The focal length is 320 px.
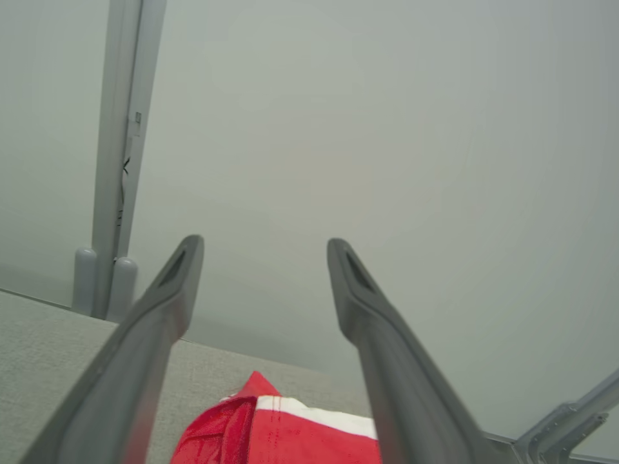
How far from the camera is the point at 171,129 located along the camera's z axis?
0.43m

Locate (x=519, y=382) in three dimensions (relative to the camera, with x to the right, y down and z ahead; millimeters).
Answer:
(455, 328, 742)

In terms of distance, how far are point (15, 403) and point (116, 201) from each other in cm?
34.9

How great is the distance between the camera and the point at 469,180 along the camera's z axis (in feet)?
1.65

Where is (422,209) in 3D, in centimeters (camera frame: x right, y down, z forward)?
(17.4, -3.6, 52.3)

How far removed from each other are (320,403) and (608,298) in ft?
2.05

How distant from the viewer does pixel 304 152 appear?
0.46 meters

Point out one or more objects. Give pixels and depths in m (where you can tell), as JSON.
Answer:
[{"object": "plain pale grey wall", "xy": [405, 162], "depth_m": 0.483}, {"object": "slanted grey metal strut", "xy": [598, 413], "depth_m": 0.722}, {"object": "white striped band", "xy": [291, 406]}, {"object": "upright pale metal post", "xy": [118, 148], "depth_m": 0.441}]

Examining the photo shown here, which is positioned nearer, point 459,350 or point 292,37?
point 292,37

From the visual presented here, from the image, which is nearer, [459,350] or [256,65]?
[256,65]

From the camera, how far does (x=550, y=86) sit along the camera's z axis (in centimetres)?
44.8

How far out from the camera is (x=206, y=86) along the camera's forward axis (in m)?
0.41

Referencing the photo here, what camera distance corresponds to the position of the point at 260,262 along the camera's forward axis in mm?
551

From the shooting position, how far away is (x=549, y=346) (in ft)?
2.26

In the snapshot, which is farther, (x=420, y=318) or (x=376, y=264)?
(x=420, y=318)

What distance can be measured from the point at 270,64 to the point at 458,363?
2.220 ft

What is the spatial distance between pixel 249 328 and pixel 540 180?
54.6cm

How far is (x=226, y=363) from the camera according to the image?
32.2 cm
